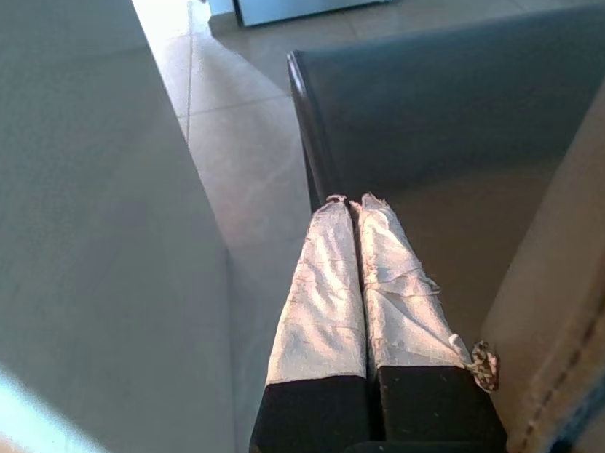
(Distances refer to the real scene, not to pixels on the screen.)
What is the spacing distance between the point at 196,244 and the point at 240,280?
9.64 inches

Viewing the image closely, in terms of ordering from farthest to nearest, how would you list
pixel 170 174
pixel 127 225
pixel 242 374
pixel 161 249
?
pixel 242 374 > pixel 170 174 > pixel 161 249 > pixel 127 225

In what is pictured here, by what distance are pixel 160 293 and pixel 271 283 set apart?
45.7 centimetres

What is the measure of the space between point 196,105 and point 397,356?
1.454 m

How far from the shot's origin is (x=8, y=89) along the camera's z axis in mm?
299

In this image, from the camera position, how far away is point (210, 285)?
31.50 inches

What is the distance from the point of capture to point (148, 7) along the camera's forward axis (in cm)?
193.0

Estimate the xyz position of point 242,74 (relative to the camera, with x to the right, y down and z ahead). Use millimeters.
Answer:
(-192, -492, 1535)

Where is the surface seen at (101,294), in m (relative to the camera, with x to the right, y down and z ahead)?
(-0.161, 0.055, 0.378)

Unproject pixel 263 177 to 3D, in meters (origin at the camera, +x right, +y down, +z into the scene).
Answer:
(-0.098, -0.125, 1.197)

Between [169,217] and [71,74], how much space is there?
258 mm

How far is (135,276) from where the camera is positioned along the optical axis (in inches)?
18.10

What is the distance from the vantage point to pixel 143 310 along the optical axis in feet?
1.521

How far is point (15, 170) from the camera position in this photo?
290mm

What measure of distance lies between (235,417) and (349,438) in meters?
0.775

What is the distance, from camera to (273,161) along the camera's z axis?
123.1 centimetres

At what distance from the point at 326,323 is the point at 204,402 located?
581 millimetres

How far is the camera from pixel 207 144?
4.306 ft

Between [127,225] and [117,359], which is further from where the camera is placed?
[127,225]

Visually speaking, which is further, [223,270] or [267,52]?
[267,52]

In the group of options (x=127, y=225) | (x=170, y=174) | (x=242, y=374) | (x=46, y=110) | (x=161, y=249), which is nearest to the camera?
(x=46, y=110)

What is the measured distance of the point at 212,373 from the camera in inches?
27.53
